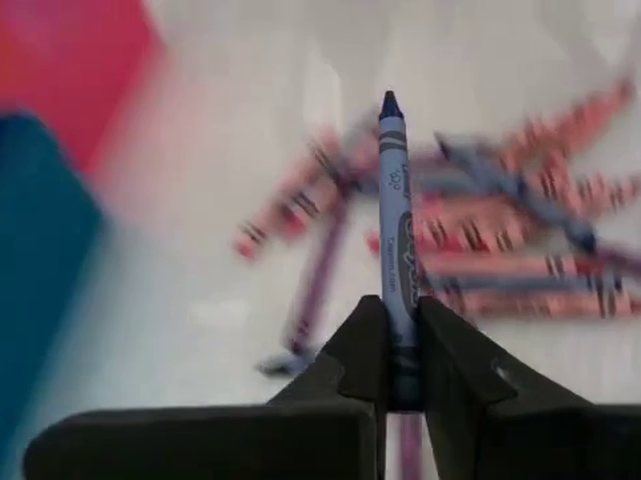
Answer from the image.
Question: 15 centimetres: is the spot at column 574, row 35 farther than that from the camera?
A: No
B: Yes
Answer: B

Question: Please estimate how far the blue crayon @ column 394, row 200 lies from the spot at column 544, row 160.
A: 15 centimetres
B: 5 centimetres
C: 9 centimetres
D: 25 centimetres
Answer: A

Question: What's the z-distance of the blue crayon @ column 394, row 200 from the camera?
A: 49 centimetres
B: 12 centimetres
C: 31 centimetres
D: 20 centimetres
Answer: B

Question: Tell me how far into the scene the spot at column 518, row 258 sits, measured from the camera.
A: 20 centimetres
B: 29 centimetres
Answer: A

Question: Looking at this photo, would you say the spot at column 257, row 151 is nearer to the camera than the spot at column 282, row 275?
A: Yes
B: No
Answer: B

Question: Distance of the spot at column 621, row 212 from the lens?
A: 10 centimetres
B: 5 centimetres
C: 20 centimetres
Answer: C

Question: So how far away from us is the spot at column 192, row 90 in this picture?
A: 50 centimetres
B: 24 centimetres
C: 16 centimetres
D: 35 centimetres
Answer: D

